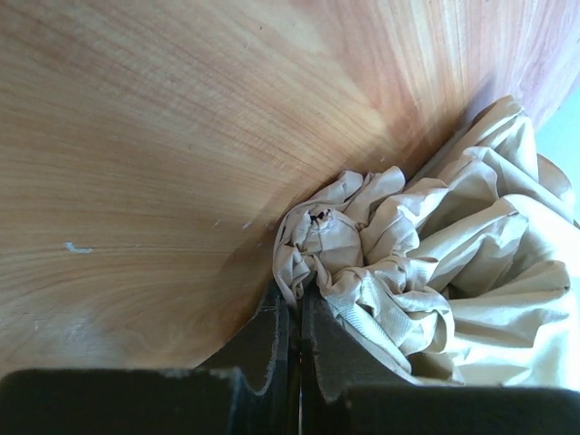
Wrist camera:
required lateral move for the fabric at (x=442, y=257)	right
tool tip to the fabric along axis	1.6 cm
